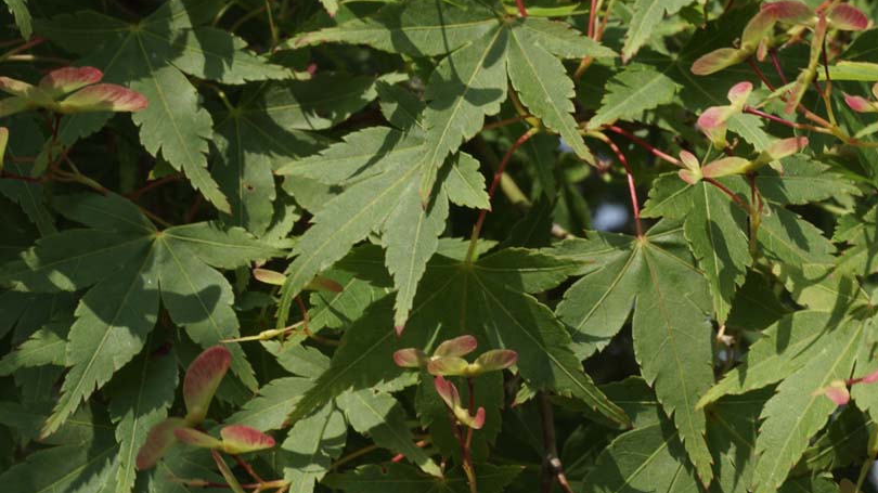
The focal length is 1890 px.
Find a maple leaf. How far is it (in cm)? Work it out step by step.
Position in the image: (134, 288)
Edges: (27, 288), (272, 246)
Apparent size = sqrt((272 - 27)^2 + (288 - 246)^2) = 249 px
Actual size: about 6.4 cm
Distance from the camera = focal length * actual size / apparent size = 1890 * 6.4 / 249 = 48.6 cm
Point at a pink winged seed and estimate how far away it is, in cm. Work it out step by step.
Position in the image: (104, 100)
Edges: (59, 103), (147, 98)
Apparent size = sqrt((147 - 59)^2 + (103 - 98)^2) = 88 px
Actual size: about 2.2 cm
Distance from the camera = focal length * actual size / apparent size = 1890 * 2.2 / 88 = 47.2 cm
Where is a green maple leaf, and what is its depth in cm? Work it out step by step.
Position in the image: (460, 314)
Edges: (343, 342), (560, 324)
Apparent size = sqrt((560 - 343)^2 + (342 - 324)^2) = 218 px
Actual size: about 5.4 cm
Distance from the camera = focal length * actual size / apparent size = 1890 * 5.4 / 218 = 46.8 cm
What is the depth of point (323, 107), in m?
0.524
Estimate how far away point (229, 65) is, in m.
0.512
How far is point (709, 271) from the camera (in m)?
0.469
